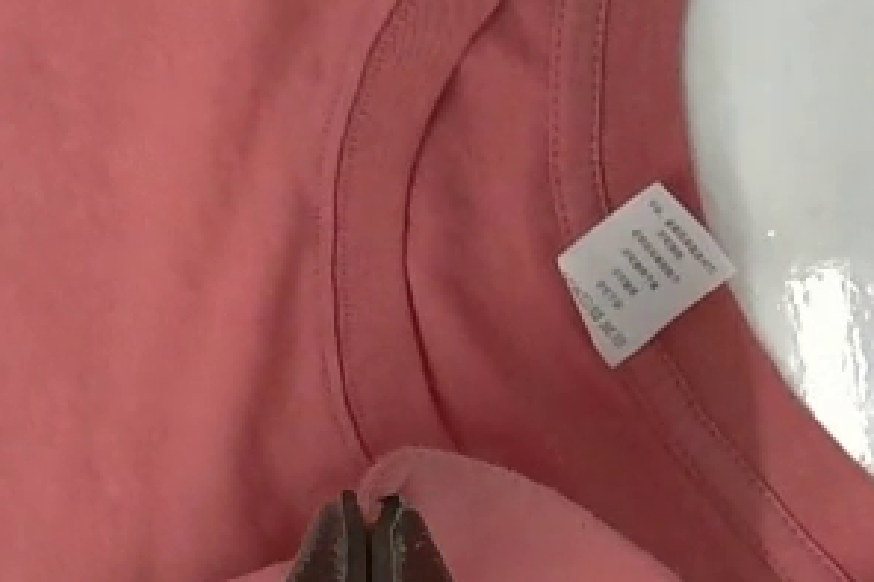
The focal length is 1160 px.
To get to the pink cloth at [42, 107], does the white label need to travel up or down in the frame?
up

The white label is fixed in place; which horizontal direction should the pink cloth at [42, 107] be shifted to reach it?
right

Is the white label narrow enough to grasp if the fingers open to 0.6 inches?
no

